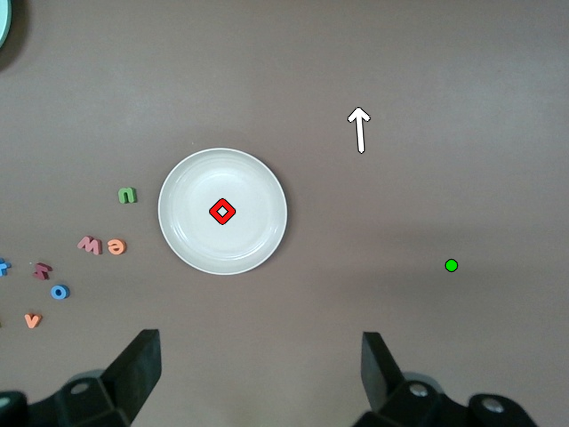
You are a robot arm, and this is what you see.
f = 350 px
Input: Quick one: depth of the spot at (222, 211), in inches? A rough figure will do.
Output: 22
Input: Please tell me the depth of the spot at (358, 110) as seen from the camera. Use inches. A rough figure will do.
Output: 21
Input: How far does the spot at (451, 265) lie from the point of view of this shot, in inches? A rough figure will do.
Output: 23
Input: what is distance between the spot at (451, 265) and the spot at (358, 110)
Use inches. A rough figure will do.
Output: 12
